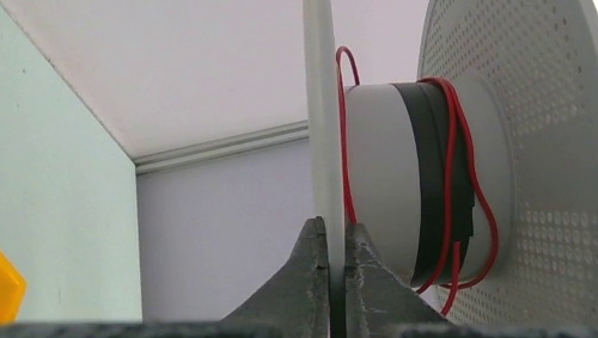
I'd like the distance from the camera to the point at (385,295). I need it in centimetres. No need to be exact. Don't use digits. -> nine centimetres
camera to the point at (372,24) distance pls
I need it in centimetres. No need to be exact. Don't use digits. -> eighty-two centimetres
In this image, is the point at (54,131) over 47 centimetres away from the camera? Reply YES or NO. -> YES
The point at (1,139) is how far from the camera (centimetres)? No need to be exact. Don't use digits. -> fifty-eight centimetres
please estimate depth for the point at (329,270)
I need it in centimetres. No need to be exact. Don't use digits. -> eleven centimetres
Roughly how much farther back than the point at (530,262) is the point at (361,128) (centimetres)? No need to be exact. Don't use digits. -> four centimetres
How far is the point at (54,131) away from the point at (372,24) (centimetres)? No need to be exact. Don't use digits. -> forty-nine centimetres
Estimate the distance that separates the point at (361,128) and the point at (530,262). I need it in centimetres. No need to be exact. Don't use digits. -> eight centimetres
